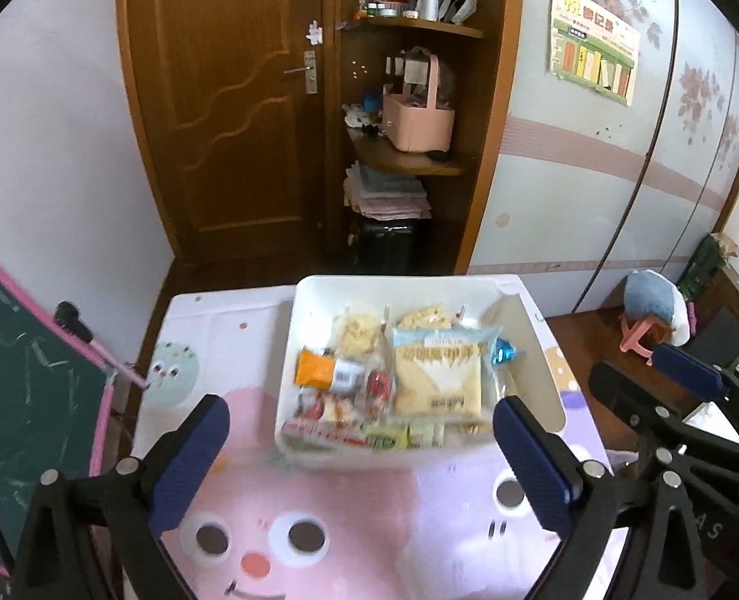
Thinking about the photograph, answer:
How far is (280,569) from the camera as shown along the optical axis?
246 millimetres

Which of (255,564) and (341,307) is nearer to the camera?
(255,564)

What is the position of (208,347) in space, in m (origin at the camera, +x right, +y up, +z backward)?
(-0.246, -0.071, -0.447)

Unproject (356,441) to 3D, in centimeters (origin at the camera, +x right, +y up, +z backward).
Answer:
(-1.2, -14.6, -31.1)

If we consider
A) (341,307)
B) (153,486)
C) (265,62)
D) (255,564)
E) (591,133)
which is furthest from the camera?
(265,62)

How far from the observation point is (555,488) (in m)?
0.06

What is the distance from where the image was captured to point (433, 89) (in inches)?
30.04

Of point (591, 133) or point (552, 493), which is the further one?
point (591, 133)

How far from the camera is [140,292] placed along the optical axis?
1.14 meters

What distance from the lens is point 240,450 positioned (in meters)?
0.34

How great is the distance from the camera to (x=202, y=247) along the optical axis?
1.53 meters

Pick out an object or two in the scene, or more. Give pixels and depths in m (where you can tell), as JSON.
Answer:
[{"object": "wooden door", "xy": [232, 99], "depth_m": 1.052}, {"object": "pink basket", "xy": [418, 119], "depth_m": 0.825}, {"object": "sliding wardrobe", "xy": [623, 171]}, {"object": "white bin", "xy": [307, 293], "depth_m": 0.433}, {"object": "large pale cracker pack", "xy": [435, 380], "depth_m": 0.365}, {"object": "green chalkboard", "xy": [2, 372]}]

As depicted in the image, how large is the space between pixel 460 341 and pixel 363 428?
6.12 inches

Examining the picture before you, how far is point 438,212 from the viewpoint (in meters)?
1.10

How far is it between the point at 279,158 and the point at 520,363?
128.8cm

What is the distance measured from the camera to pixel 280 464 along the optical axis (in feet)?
1.10

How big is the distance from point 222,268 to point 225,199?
0.36 meters

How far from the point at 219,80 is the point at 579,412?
151.2 cm
